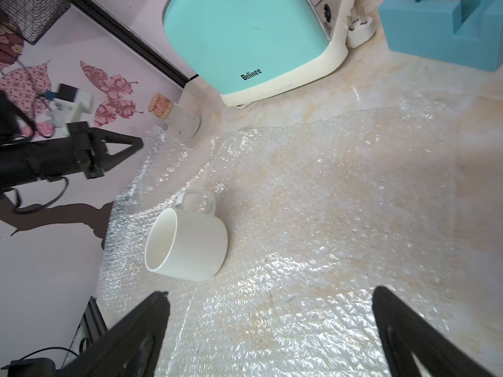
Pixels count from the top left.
1. Which way, and how far, should the hand shift sideways to be centered on the mug at [188, 244]?
11.0 centimeters left.
2. How far must the arm move sideways so the gripper is aligned with the bubble wrap at [334, 212]?
7.2 centimeters right.
3. tcp to the mug at [188, 244] along the approach axis, how far
15.1 centimeters.
4. distance camera the bubble wrap at [334, 212]
24.1 centimeters.
